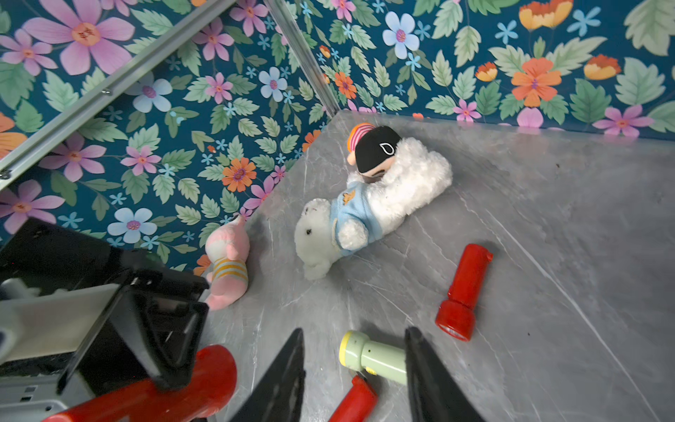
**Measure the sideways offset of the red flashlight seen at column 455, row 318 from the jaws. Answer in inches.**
right 5.2 inches

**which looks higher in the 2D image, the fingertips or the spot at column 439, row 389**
the fingertips

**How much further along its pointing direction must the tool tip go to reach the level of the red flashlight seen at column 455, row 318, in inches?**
5.8 inches

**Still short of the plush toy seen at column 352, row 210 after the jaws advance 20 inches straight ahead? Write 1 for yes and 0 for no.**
0

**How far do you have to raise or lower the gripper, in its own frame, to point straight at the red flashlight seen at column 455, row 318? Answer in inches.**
down 6.5 inches

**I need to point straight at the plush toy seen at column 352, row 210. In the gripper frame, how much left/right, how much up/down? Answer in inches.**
right 0.2 inches, down 3.8 inches

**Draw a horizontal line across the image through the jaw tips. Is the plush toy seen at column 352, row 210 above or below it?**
above

